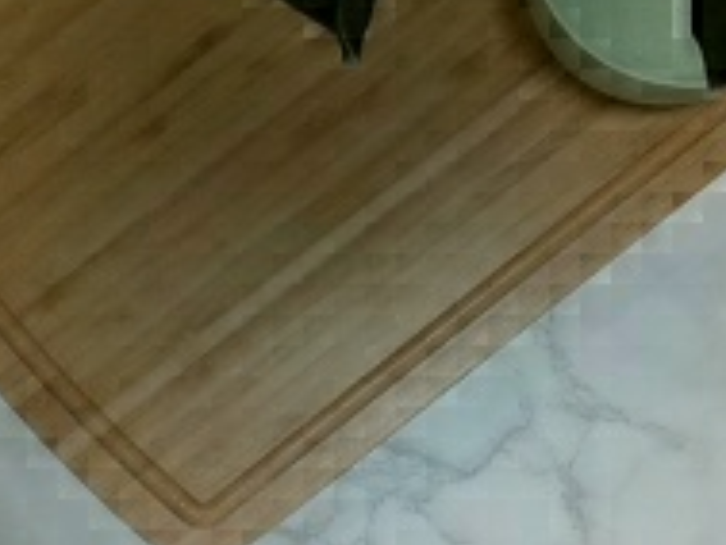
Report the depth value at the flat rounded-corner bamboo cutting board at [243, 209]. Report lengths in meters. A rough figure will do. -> About 0.47 meters.
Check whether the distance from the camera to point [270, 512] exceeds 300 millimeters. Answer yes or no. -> yes
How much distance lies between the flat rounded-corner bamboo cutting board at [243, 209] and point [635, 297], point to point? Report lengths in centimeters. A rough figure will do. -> I'd say 16 centimeters.
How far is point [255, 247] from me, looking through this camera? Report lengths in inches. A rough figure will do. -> Around 19 inches.
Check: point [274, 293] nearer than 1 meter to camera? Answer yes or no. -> yes
